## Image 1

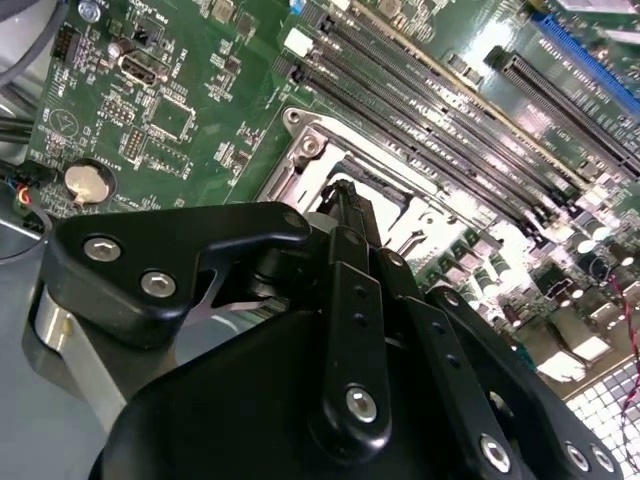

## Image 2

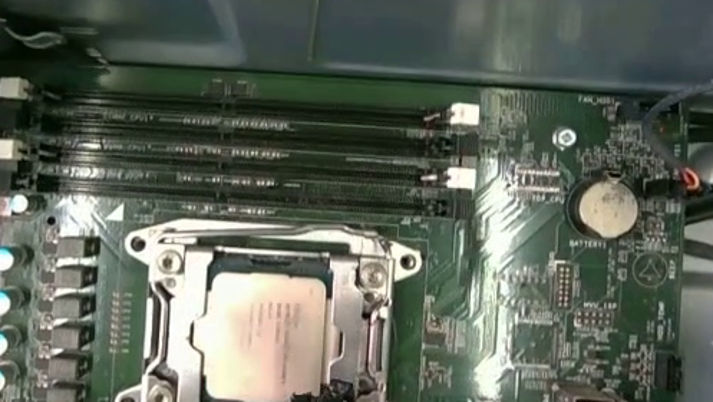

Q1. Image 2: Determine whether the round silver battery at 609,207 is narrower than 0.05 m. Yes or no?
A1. yes

